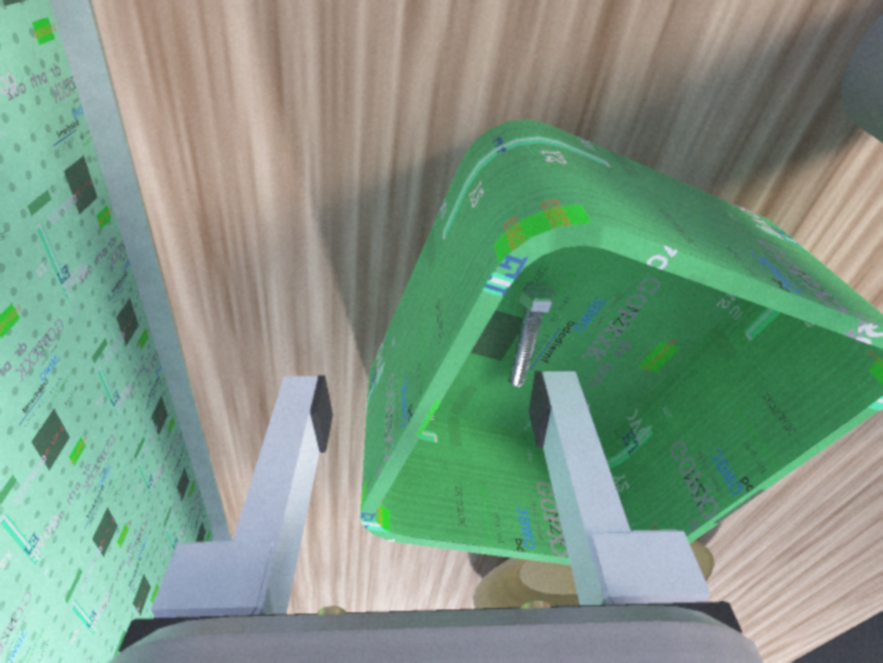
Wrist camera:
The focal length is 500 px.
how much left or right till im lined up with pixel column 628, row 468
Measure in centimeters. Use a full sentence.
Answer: Compared with the fingertips, pixel column 628, row 468 sits off to the side by 10.1 centimeters to the right.
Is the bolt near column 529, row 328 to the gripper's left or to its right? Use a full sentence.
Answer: With respect to the fingers, the bolt near column 529, row 328 is located on the right.
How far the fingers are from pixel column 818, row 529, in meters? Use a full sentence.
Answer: The straight-line distance between the gripper tips and pixel column 818, row 529 is 0.391 meters.
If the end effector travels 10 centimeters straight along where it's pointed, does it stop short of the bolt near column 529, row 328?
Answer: No.
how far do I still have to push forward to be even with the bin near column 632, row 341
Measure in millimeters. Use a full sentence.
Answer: The bin near column 632, row 341 lies ahead of the gripper tips, along the gripper axis, by 68 millimeters.
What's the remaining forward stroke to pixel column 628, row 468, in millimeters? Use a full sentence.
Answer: Moving straight along its axis, the tool tip reaches the level of pixel column 628, row 468 after 47 millimeters.
